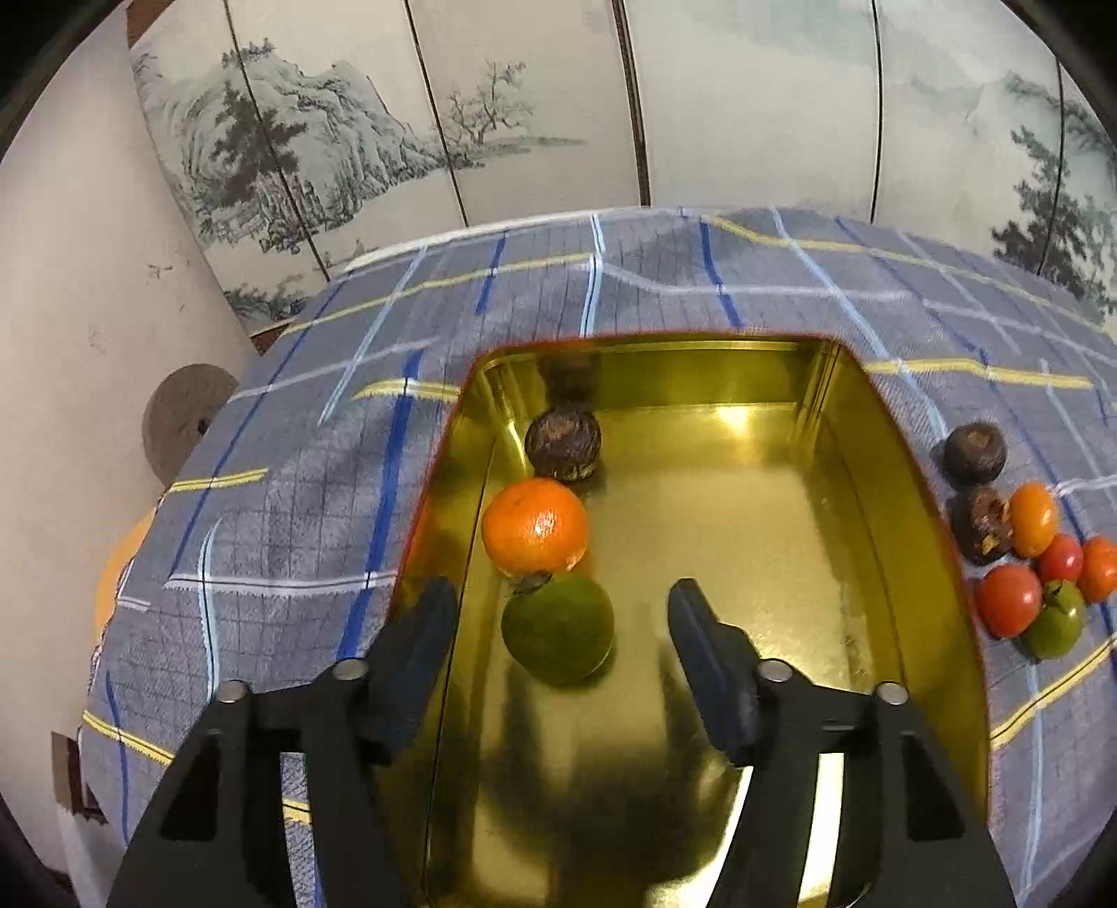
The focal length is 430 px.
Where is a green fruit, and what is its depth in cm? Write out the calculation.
Position in the image: (557, 627)
Opposite edges: (511, 656), (613, 611)
Apparent size = √((613 - 511)² + (656 - 611)²) = 111 px
Real size ≈ 3.5 cm
Distance from the camera = focal length · real size / apparent size = 430 · 3.5 / 111 = 13.6 cm
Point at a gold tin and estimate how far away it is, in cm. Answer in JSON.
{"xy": [873, 489], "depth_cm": 14.4}
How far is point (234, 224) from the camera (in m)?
0.886
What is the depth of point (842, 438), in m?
0.170
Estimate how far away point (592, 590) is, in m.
0.132
